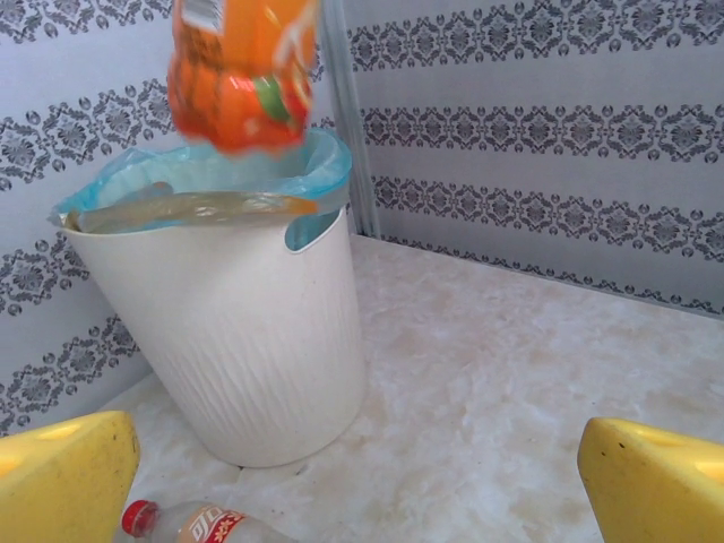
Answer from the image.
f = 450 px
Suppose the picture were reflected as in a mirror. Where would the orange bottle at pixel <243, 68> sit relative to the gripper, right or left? right
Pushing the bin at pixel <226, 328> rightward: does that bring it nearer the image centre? yes
